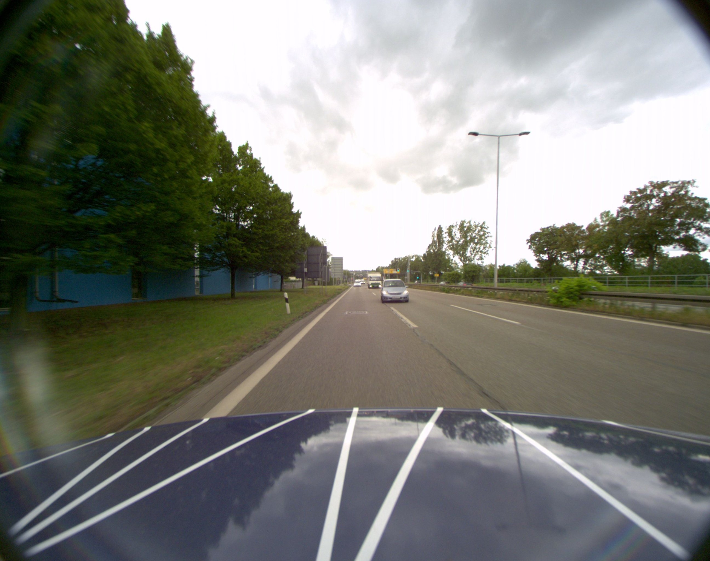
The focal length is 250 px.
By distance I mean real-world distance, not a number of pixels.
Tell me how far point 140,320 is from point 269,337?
6.80m

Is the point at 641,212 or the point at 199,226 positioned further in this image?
the point at 641,212

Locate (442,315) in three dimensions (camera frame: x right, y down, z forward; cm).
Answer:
(367, 140, 1065)

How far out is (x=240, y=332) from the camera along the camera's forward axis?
7.96m

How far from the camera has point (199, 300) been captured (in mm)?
21063

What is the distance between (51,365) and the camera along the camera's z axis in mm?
5011

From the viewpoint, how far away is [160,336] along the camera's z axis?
24.3 ft

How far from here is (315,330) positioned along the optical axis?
336 inches

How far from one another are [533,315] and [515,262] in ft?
193

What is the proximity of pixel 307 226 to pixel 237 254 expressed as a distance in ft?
62.0

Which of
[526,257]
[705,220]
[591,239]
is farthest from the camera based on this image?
[526,257]

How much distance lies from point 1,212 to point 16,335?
4.98 metres

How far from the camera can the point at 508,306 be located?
13.2m

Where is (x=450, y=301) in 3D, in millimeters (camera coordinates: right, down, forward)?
(6230, 1216, 16578)

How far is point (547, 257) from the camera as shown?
140ft

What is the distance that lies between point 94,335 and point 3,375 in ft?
11.9

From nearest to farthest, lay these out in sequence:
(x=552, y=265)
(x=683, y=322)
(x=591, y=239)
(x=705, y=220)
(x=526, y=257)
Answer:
(x=683, y=322), (x=705, y=220), (x=591, y=239), (x=552, y=265), (x=526, y=257)

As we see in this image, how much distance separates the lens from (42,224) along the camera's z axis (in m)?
4.96

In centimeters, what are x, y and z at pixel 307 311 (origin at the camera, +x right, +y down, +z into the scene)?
(-258, 149, 1316)

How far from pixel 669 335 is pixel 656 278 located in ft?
122

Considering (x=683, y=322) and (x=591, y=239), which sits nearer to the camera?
(x=683, y=322)

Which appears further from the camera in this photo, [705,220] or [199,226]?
[705,220]

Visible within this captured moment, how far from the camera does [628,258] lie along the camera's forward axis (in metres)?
31.2
